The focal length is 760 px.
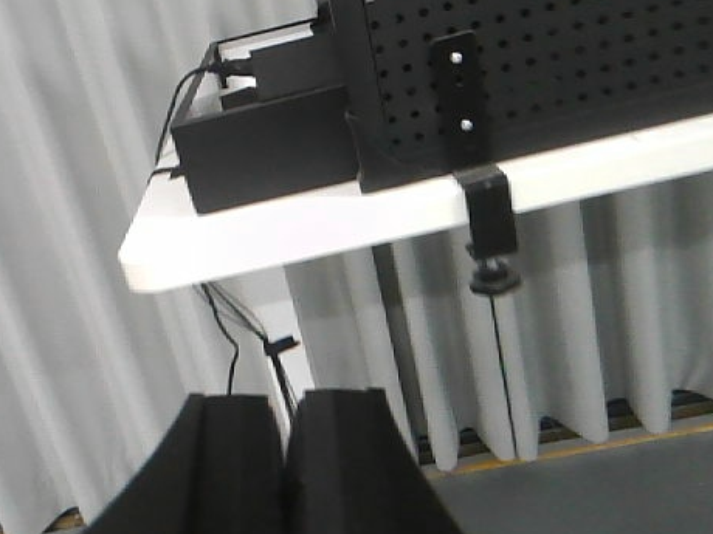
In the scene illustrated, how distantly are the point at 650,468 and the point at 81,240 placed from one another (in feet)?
3.558

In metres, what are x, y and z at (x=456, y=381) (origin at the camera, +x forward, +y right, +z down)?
(1.462, 0.185, 0.214)

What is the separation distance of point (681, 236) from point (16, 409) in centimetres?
127.2

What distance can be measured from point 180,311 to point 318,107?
88.4cm

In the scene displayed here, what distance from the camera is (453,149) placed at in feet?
1.766

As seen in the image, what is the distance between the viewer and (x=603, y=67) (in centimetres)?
53.1

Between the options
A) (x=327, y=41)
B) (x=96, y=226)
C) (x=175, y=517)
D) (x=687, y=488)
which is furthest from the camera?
(x=687, y=488)

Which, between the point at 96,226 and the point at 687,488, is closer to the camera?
the point at 96,226

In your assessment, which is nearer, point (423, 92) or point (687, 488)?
point (423, 92)

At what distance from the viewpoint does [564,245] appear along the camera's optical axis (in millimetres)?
1326

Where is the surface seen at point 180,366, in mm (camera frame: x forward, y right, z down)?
(1442, -335, 190)

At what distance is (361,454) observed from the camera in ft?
0.323

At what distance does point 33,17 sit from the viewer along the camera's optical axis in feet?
3.804

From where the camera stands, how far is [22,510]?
1.494 meters

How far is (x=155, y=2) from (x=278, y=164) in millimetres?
755

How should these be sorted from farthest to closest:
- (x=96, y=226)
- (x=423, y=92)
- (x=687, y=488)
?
1. (x=687, y=488)
2. (x=96, y=226)
3. (x=423, y=92)

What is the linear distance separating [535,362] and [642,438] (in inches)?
9.92

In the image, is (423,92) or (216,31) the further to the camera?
(216,31)

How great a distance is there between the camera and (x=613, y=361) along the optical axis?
4.882ft

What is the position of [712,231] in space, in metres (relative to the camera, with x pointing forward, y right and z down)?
(1.362, 0.596, -0.061)

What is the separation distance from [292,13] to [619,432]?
3.196 ft

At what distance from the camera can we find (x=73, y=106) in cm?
123.3

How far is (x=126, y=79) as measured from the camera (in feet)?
3.909
